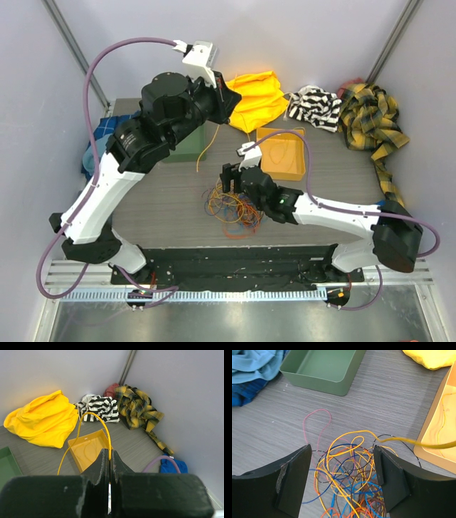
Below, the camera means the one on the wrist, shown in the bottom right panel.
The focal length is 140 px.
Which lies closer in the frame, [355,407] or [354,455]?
[354,455]

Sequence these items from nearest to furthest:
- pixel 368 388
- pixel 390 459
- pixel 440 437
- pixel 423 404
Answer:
1. pixel 390 459
2. pixel 440 437
3. pixel 423 404
4. pixel 368 388

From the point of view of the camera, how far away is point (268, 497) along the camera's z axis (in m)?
0.070

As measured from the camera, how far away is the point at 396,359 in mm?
379

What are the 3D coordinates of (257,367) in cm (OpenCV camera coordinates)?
(-23.1, -17.7, 37.8)

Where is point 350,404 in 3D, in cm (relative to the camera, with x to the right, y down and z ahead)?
(1.7, -7.3, 35.8)

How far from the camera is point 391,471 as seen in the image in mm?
101

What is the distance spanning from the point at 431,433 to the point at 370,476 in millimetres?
157

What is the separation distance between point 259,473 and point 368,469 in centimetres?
24.7

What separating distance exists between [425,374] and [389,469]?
34.3 centimetres

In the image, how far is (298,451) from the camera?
122 mm

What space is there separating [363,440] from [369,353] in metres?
0.259

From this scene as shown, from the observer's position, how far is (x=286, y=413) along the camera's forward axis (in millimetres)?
385

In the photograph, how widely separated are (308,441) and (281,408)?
13.4 cm

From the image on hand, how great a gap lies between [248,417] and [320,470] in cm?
27.3

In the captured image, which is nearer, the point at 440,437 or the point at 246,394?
the point at 440,437

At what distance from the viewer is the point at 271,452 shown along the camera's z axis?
0.354 meters

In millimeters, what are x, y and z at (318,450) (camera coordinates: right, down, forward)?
(-59, 38, 333)

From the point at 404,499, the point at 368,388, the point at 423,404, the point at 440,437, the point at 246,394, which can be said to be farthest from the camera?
the point at 246,394

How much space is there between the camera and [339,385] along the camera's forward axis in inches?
12.77

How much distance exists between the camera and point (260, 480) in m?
0.063

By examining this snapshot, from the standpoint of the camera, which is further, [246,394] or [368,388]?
[246,394]

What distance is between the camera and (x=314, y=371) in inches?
16.40
